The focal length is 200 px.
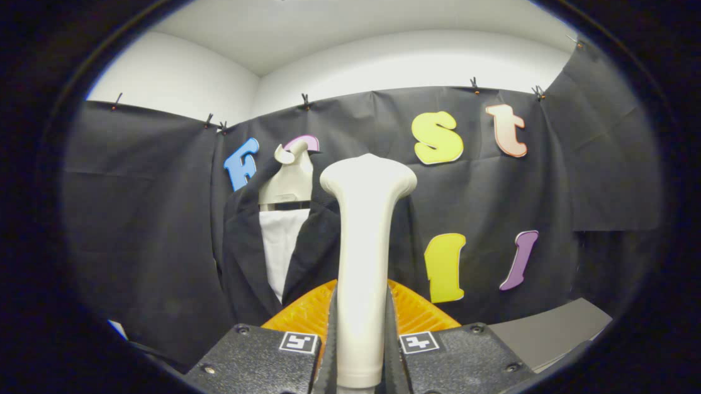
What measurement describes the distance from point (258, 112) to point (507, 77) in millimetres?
1536

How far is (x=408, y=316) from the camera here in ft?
0.276

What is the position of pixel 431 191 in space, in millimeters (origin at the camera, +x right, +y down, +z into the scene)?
(285, -24, 678)

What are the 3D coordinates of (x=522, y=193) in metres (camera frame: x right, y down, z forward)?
(0.659, -0.018, 0.569)

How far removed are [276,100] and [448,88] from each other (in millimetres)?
1052

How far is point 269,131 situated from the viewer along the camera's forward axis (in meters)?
0.937

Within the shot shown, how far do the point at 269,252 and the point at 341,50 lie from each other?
61.66 inches

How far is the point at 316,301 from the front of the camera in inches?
4.05

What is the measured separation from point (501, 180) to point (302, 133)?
0.881 m

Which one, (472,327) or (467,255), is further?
(467,255)

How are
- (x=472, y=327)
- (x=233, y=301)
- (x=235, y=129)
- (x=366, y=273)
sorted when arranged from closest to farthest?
(x=472, y=327) → (x=366, y=273) → (x=233, y=301) → (x=235, y=129)

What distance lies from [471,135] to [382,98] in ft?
1.363

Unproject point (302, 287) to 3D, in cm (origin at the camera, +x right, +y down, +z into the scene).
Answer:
(-8.0, 16.9, 29.5)

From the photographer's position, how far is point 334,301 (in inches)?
4.10

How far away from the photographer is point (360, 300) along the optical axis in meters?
0.100

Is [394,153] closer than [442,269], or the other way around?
[442,269]

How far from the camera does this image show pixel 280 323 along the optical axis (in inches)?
2.98

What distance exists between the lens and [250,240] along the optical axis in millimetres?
339

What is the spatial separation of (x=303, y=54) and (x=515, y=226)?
6.286 feet

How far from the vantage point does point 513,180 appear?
58.4 cm

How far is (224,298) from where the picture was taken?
0.769 m

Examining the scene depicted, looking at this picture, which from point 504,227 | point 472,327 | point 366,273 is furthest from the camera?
point 504,227

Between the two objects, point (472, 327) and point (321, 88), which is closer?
point (472, 327)
